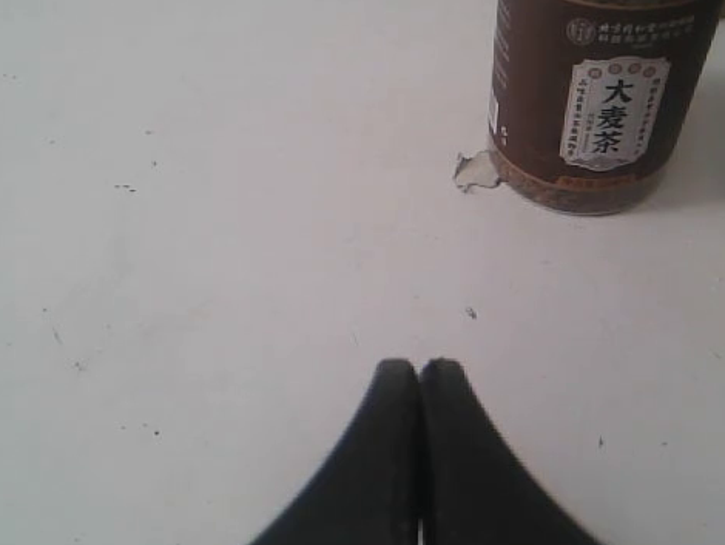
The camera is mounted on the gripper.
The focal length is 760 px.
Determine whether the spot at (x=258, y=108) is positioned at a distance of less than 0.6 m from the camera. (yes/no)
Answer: Yes.
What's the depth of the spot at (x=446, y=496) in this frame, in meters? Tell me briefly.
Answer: Looking through the camera, the spot at (x=446, y=496) is about 0.080 m away.
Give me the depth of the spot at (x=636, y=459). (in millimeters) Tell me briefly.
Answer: The range from the camera to the spot at (x=636, y=459) is 230 mm.
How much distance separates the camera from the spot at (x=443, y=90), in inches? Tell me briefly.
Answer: The spot at (x=443, y=90) is at a depth of 13.5 in.
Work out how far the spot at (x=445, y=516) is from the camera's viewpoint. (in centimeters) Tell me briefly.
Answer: The camera sees the spot at (x=445, y=516) at a depth of 7.7 cm.
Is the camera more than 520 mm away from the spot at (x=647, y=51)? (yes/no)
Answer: No.
